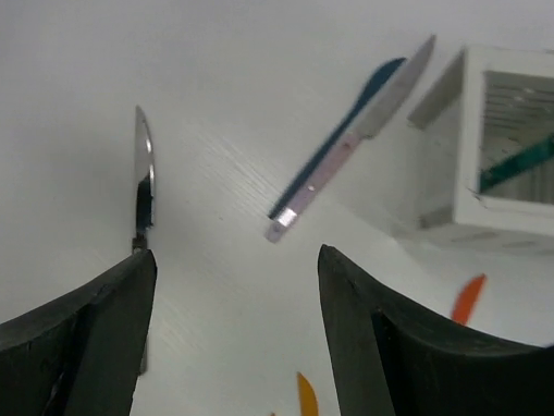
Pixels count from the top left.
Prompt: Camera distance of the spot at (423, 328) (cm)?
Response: 7.9

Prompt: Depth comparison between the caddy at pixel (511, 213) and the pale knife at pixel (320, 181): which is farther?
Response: pale knife

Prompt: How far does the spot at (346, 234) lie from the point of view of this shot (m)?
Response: 0.373

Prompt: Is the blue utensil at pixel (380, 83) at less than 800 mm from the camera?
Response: yes

